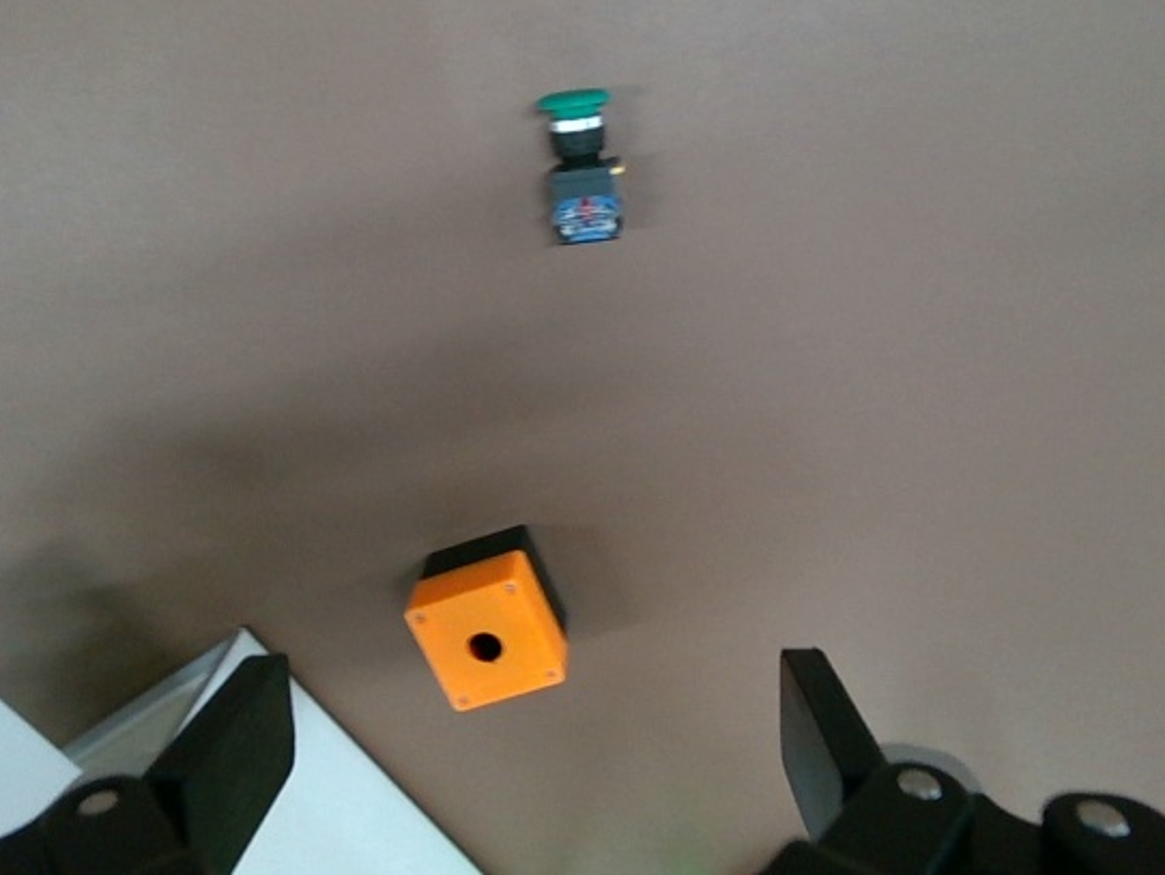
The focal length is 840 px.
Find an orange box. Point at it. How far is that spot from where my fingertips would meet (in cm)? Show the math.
Where the fingertips would meet: at (536, 665), depth: about 16.4 cm
Orange box: at (484, 622), depth: about 48.9 cm
Forward = object depth - fingertip depth = 48.9 - 16.4 = 32.5 cm
Right of the fingertips: about -5.2 cm
Down from the fingertips: about 9.3 cm
Straight-line distance = sqrt(forward^2 + right^2 + down^2) = sqrt(32.5^2 + (-5.2)^2 + 9.3^2) = 34.2 cm
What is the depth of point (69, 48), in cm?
44.8
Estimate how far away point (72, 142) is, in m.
0.465
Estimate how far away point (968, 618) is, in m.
0.554
